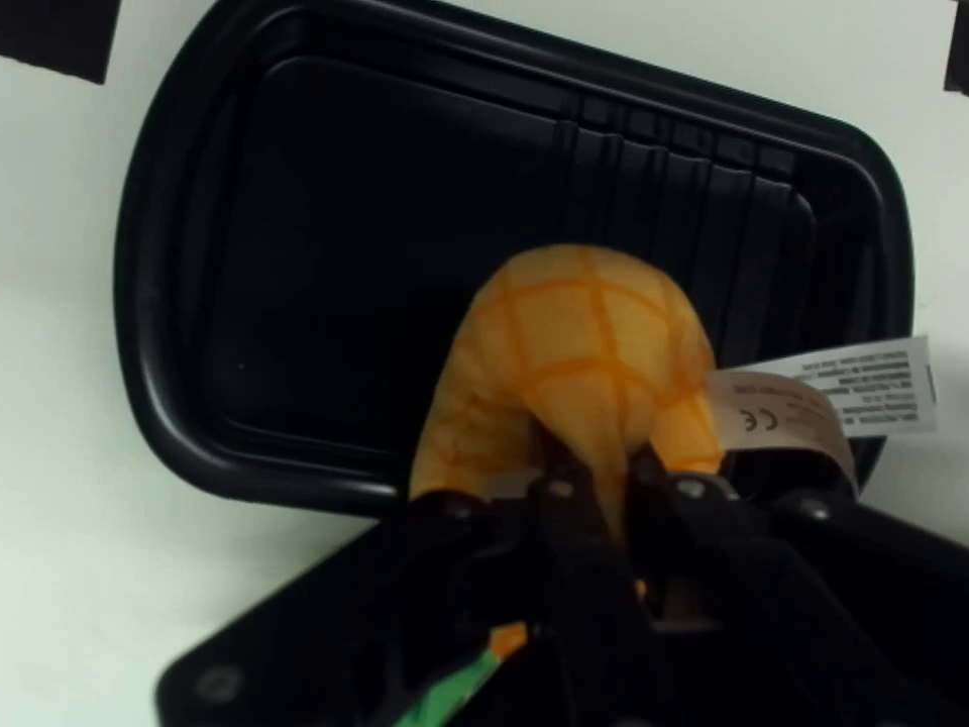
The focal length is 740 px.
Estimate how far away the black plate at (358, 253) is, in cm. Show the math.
True span ≈ 24.8 cm
Edges: (115, 258), (913, 258)
Span in pixels = 913 - 115 = 798 px
Depth = focal length × true span / span in pixels = 740 × 24.8 / 798 = 23.0 cm
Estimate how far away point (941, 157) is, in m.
0.274
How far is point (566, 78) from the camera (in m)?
0.223
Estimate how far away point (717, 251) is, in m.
0.255
